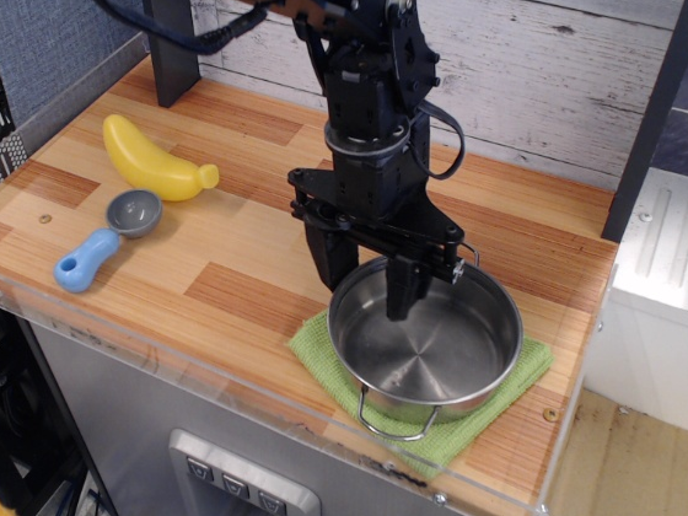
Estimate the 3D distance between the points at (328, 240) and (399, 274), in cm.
4.8
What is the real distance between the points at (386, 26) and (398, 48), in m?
0.012
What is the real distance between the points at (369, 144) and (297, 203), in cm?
8.5
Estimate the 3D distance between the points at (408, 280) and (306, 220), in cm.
6.4
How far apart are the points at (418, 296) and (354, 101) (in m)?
0.129
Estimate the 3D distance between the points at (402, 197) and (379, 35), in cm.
10.1
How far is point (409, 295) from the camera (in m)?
0.378
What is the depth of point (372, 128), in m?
0.331
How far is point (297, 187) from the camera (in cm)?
40.3
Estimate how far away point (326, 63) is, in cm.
32.6
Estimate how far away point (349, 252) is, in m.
0.422
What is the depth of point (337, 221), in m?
0.395
